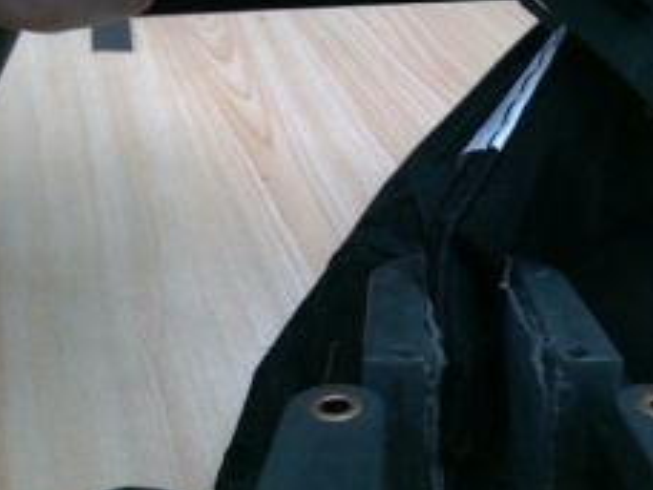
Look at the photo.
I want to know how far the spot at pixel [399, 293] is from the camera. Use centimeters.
9.4
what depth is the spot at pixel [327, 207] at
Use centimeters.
27.7
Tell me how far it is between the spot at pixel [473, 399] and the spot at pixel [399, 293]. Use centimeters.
1.9
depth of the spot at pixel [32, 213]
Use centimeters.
26.3
